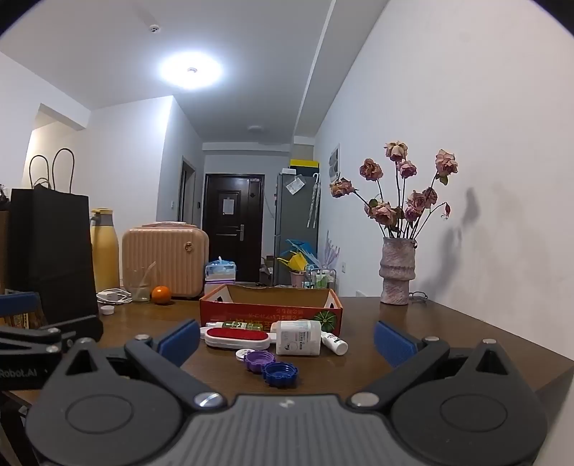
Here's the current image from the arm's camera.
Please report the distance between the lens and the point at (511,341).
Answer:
Roughly 0.5 m.
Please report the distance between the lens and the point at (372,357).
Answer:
Roughly 0.5 m.
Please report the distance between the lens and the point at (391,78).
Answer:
Roughly 1.2 m.
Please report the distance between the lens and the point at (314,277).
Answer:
Roughly 2.4 m.
